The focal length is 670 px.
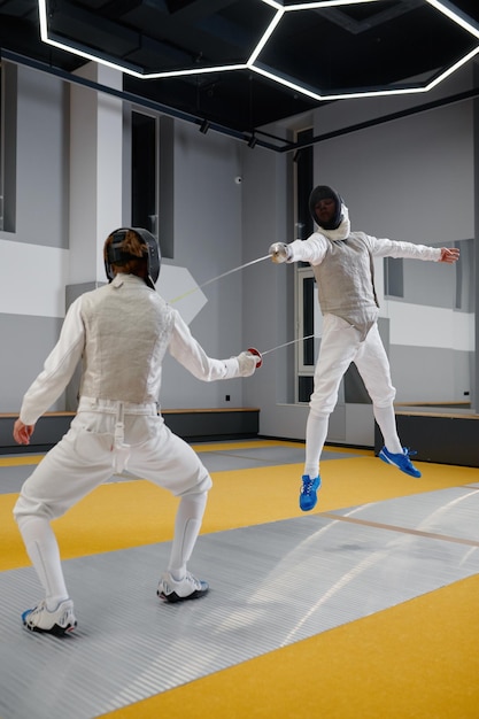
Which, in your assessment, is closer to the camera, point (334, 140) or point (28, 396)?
point (28, 396)

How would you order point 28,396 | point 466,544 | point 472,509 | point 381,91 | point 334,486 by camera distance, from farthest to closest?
point 381,91, point 334,486, point 472,509, point 466,544, point 28,396

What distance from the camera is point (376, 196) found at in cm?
707

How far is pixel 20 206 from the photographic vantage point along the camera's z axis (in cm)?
654

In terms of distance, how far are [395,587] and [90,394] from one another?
127 cm

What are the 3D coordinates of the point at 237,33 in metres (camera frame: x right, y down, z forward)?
(-0.02, -3.13, 6.40)

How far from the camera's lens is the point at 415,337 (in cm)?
647

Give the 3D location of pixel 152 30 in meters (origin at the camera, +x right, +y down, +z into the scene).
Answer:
(-0.82, -3.10, 6.27)

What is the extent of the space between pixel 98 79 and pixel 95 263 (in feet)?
5.95

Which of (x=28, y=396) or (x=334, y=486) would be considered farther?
(x=334, y=486)

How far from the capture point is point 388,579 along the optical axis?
95.5 inches

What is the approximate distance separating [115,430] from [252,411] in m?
6.20

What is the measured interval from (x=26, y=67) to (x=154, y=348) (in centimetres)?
543

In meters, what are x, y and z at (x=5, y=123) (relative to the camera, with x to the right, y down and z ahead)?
(-2.34, -2.36, 6.65)

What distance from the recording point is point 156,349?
1.97 meters

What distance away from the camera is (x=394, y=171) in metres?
6.91

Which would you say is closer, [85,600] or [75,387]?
[85,600]

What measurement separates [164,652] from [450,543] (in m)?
1.66

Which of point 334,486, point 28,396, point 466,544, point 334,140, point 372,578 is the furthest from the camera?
point 334,140

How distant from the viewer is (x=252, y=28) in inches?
250

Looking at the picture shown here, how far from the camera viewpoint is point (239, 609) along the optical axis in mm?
2102

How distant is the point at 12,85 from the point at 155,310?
568 centimetres

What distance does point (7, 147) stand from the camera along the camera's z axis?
6.59 metres
